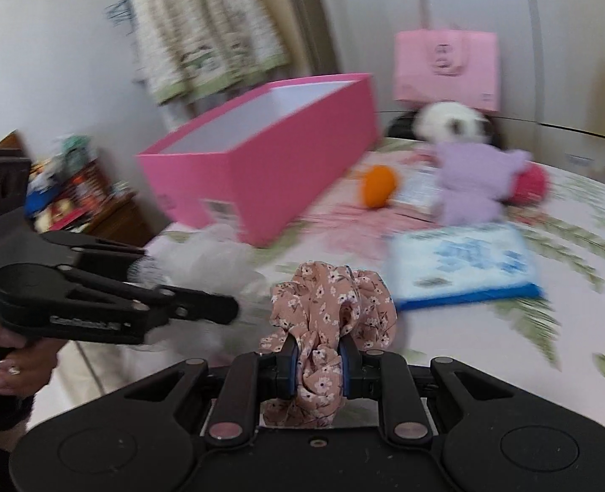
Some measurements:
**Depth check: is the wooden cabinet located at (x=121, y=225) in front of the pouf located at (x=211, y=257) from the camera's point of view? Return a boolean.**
false

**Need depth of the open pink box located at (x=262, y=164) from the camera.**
Roughly 28.3 cm.

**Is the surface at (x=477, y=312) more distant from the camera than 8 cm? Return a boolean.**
true

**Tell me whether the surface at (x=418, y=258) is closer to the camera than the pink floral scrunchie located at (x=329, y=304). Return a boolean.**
false

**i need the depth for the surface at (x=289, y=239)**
Depth: 31.6 cm.

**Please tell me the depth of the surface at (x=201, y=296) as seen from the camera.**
The camera is 15.9 cm from the surface at (x=201, y=296).

